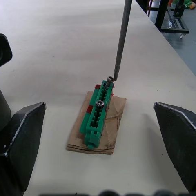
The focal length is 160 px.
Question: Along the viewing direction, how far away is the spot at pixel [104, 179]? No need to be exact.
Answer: about 80 millimeters

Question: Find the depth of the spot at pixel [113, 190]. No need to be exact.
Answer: about 78 millimeters

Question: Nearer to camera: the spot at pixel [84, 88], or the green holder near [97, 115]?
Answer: the green holder near [97, 115]

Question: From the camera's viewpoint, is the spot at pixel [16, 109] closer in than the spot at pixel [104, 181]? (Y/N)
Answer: N

